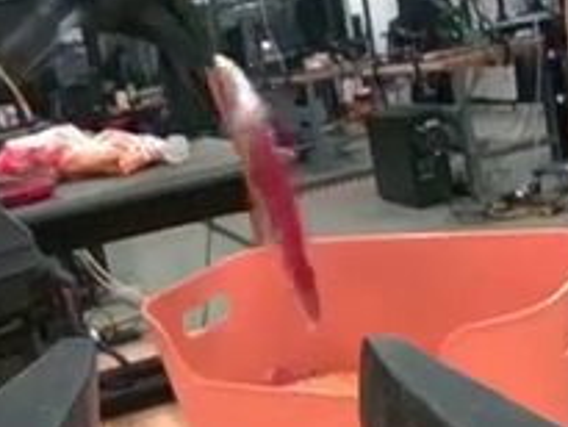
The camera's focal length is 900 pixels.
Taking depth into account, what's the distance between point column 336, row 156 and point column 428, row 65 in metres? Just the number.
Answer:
1.03
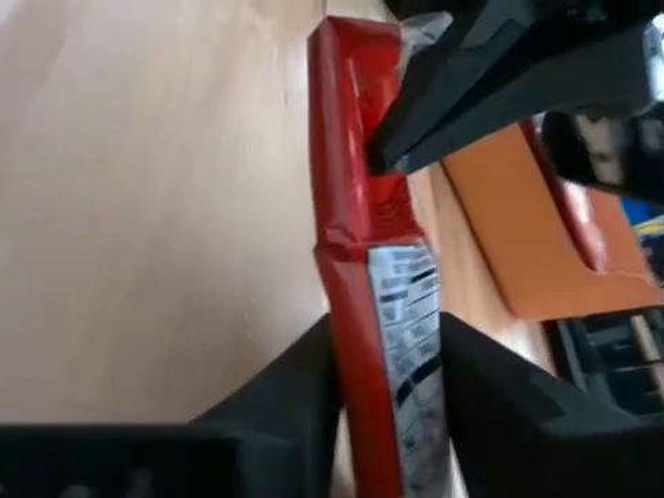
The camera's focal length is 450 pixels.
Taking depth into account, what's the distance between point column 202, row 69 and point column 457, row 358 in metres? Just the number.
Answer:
0.17
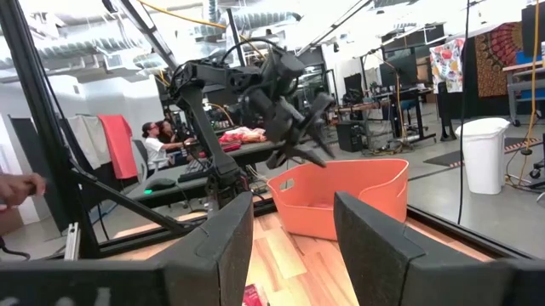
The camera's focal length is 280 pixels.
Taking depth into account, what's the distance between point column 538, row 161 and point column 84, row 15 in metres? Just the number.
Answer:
5.59
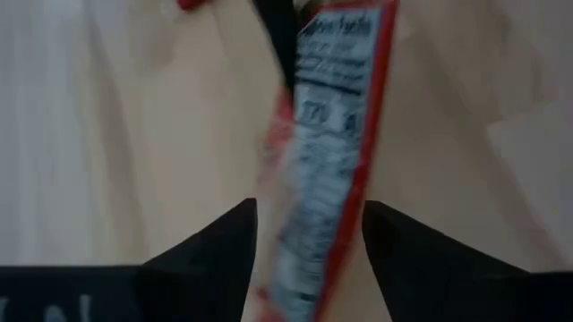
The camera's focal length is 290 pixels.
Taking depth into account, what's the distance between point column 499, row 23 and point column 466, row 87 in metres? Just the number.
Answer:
0.05
